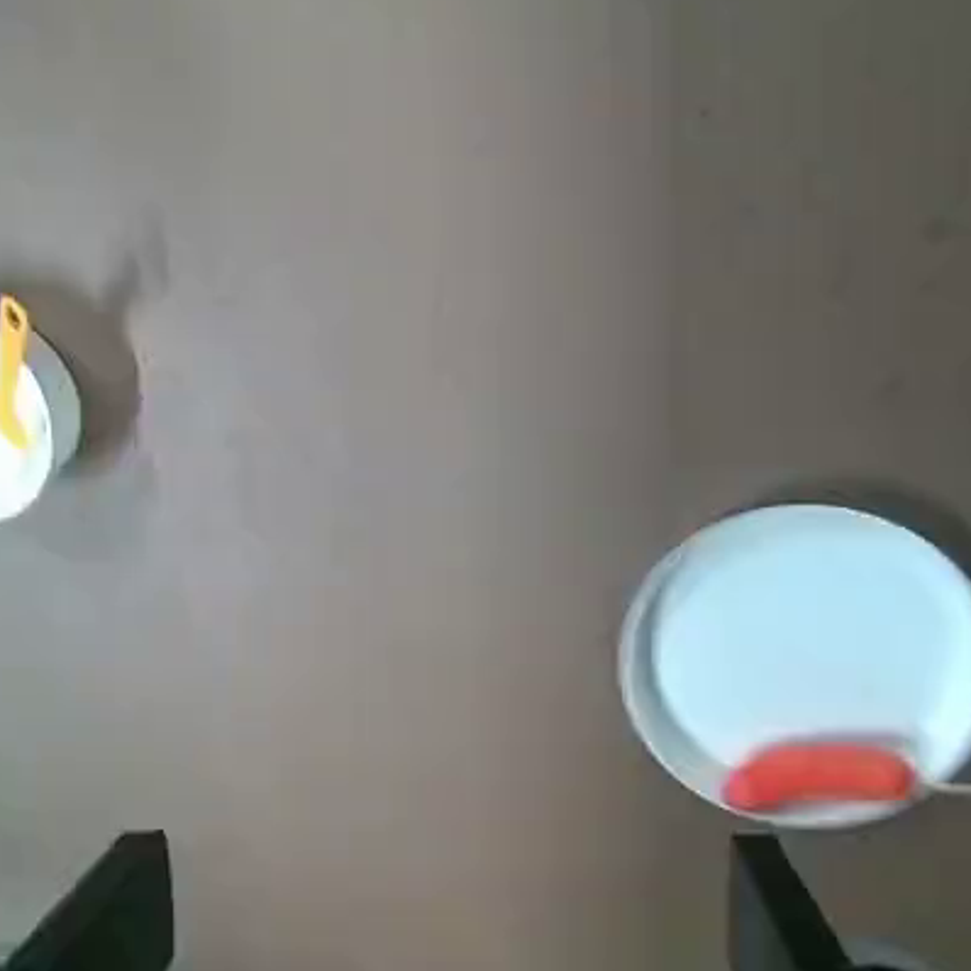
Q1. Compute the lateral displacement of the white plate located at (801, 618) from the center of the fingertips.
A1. Right 0.159 metres.

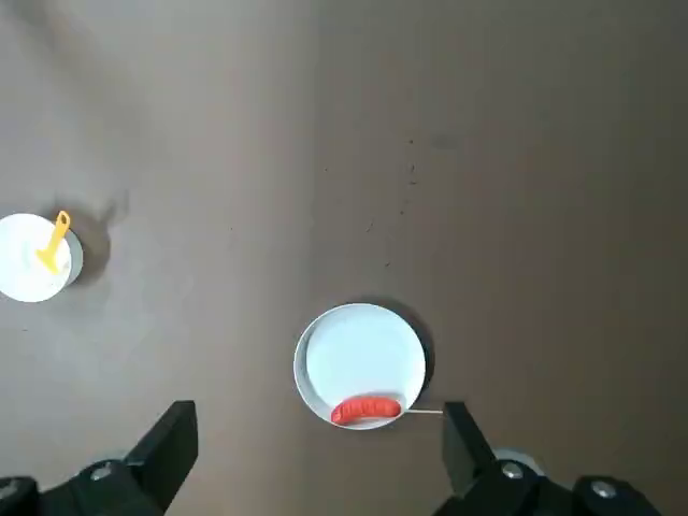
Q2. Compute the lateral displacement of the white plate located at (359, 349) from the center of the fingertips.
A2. Right 0.027 metres.

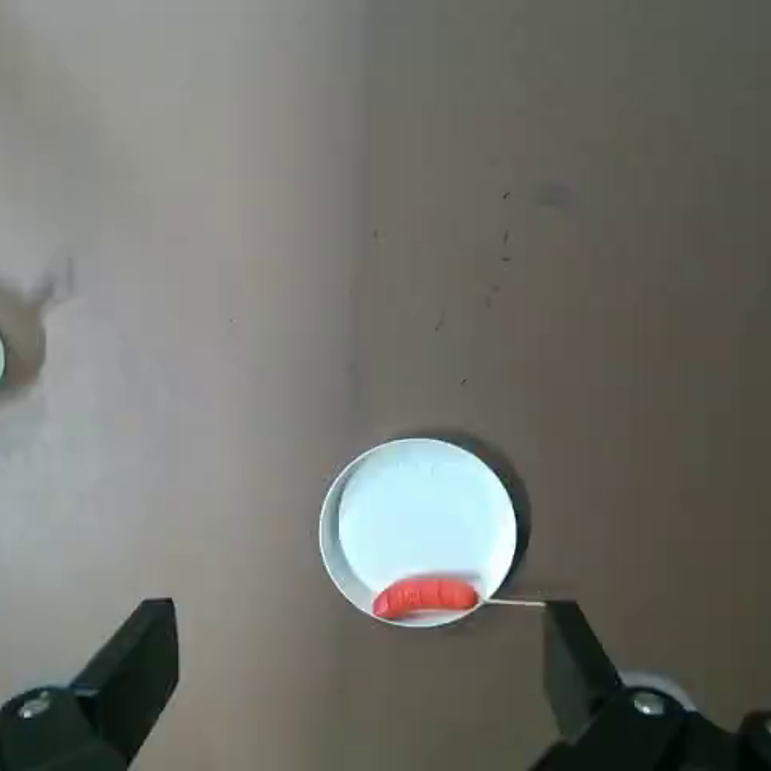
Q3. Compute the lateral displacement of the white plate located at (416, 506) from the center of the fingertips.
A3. Right 0.024 metres.

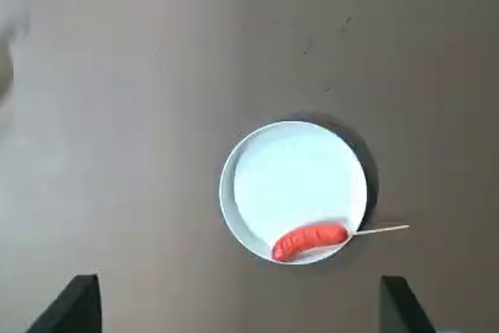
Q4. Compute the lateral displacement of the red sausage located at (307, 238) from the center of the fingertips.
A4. Right 0.054 metres.

